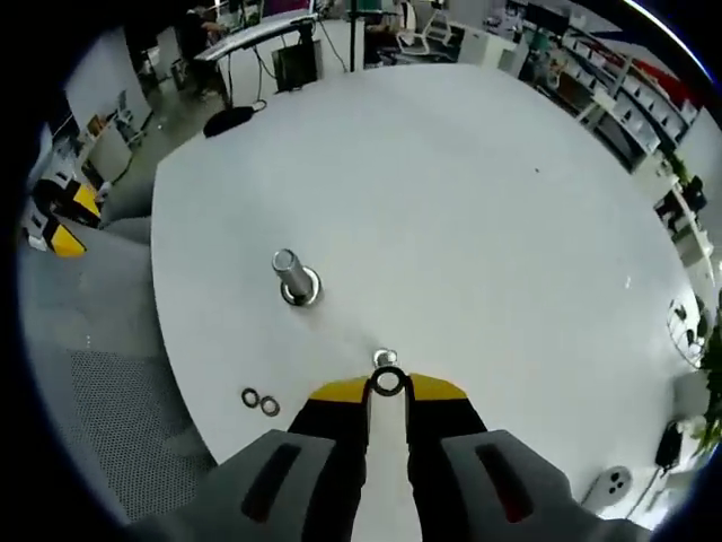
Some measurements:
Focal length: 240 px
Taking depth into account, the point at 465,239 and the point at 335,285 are 15 centimeters apart.
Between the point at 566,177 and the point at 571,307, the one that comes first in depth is the point at 571,307.
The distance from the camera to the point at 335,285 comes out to 22 centimeters.
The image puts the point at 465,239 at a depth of 25 centimeters.
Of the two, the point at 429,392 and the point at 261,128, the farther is the point at 261,128.
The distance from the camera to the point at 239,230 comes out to 24 centimeters.
